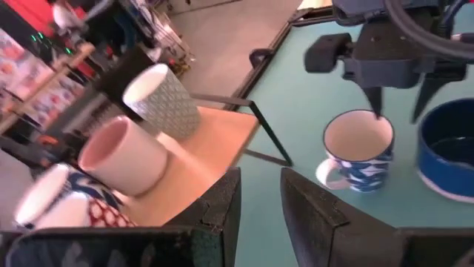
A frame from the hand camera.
[request] Relative to the dark blue mug at pixel (446, 126), is the camera's pointing error a leftward one?
[reply] Yes.
[request] If the camera image is displayed rotated a half-turn, which side, right or left, would the blue-flowered mug at pixel (61, 181) be on relative to the dark blue mug at pixel (446, 126)?
[reply] Right.
[request] Suppose the image is cut down the middle and the two halves trade places. Would the blue-flowered mug at pixel (61, 181) then sit in the left-hand half?
[reply] No.
